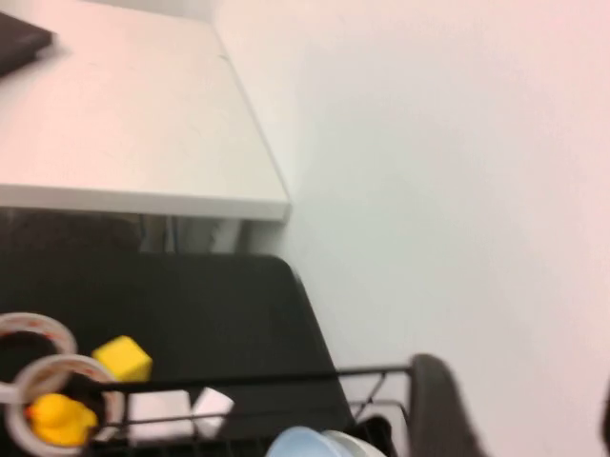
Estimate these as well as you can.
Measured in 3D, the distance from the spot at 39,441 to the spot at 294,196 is 18 in.
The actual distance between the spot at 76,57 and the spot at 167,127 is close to 9 in.
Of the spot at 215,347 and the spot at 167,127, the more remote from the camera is the spot at 167,127.
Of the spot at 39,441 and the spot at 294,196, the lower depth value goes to the spot at 39,441.
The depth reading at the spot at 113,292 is 25 in.
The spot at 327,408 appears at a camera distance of 24 in.
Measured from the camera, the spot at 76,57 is 38 in away.
